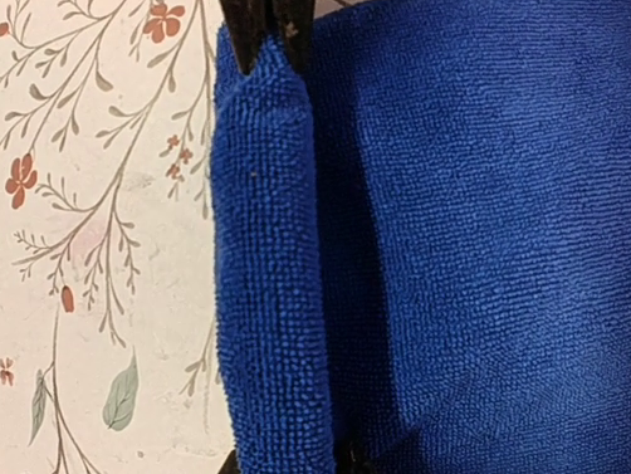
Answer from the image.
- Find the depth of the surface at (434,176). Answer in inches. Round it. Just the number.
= 3
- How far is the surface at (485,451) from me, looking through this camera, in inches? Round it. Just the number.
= 3
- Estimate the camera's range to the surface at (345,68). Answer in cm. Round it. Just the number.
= 10
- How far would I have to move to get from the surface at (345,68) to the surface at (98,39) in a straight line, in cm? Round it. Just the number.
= 9
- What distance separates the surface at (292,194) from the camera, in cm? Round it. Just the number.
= 8
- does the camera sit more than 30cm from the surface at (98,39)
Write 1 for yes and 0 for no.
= 0
